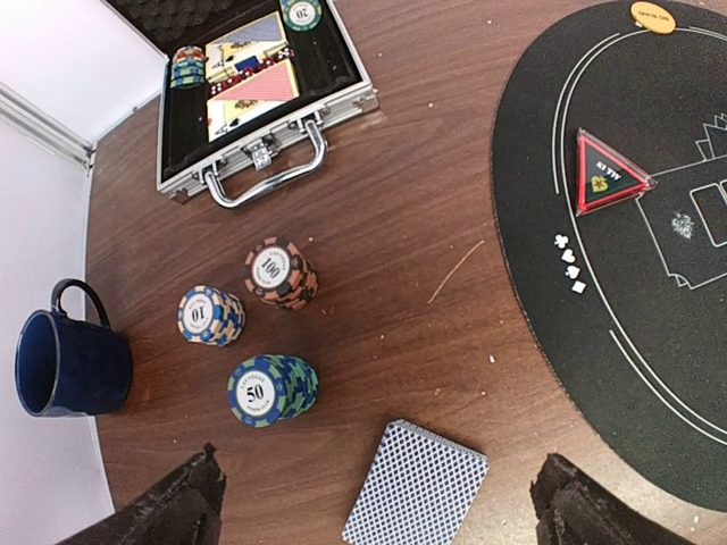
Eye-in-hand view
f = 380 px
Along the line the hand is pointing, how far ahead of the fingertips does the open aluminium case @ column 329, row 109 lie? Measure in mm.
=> ~247 mm
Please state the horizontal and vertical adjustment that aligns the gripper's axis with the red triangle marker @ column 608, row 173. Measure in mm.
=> 162 mm right, 64 mm up
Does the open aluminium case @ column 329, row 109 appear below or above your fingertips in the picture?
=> above
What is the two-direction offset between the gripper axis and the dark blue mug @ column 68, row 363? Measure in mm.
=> 234 mm left, 61 mm down
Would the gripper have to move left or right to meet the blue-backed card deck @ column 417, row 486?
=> right
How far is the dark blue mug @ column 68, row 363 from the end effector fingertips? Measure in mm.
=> ~267 mm
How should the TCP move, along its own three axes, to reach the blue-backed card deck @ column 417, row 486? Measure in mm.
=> 24 mm right, 105 mm down, 73 mm forward
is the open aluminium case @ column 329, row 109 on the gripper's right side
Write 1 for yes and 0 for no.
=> 0
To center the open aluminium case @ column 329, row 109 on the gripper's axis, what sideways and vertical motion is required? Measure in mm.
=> 38 mm left, 97 mm up
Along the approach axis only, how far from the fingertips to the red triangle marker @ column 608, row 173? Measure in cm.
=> ~17.7 cm
